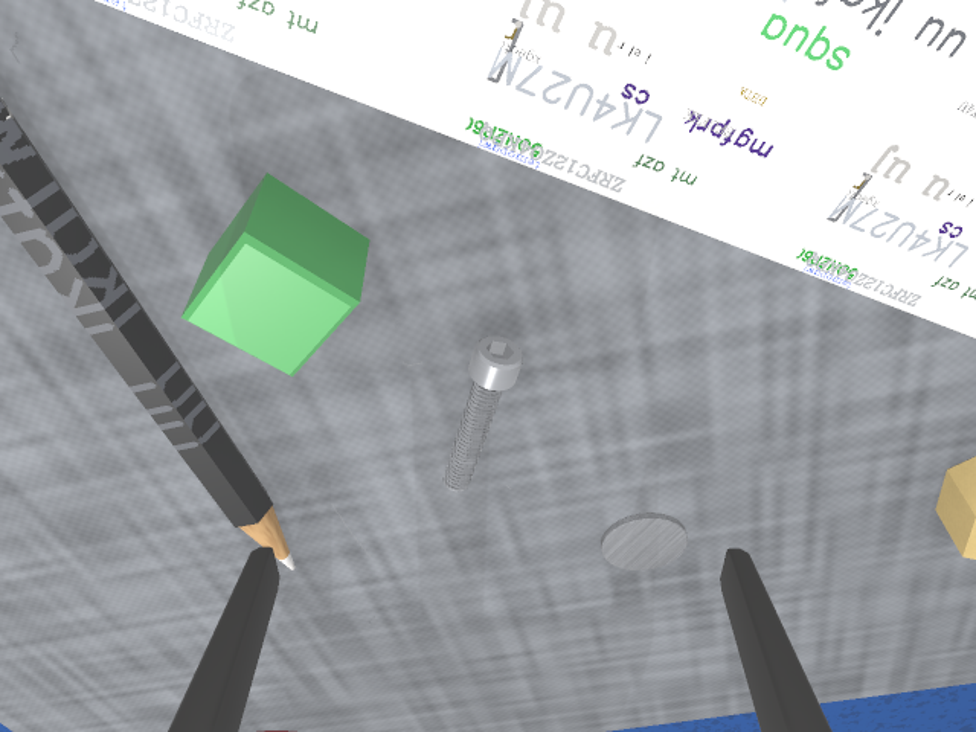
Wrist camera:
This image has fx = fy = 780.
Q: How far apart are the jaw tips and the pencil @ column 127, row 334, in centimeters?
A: 7.4 centimeters
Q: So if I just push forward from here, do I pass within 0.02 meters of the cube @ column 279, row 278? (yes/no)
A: no
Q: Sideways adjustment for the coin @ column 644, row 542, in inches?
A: right: 1.4 inches
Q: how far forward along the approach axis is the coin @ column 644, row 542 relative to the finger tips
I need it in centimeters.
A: 5.1 centimeters
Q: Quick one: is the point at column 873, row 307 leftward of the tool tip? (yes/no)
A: no
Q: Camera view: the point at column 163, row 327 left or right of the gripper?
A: left
